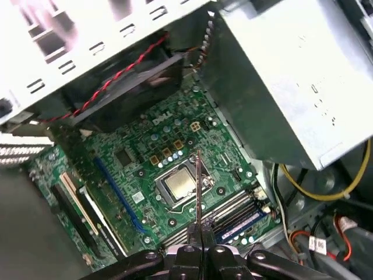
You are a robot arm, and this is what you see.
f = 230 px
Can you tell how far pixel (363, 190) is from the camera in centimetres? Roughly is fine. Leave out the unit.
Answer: 29
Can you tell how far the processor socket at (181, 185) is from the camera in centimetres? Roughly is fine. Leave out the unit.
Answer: 29
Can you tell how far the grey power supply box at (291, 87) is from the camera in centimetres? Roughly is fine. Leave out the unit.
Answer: 16
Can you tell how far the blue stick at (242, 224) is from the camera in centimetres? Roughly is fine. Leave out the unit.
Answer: 28
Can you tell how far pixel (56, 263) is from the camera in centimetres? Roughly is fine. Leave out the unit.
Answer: 25
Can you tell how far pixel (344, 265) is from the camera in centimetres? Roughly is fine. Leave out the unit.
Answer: 23
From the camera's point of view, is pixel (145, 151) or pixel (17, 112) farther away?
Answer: pixel (145, 151)
